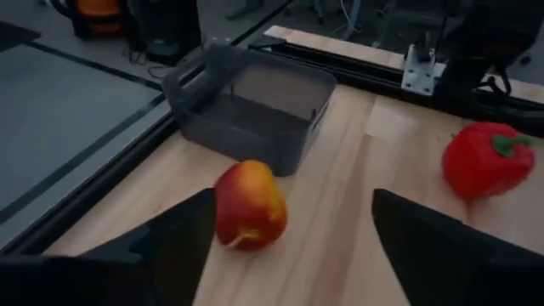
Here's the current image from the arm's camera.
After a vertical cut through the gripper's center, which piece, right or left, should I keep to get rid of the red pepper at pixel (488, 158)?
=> left
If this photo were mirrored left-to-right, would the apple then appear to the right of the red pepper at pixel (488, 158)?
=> yes
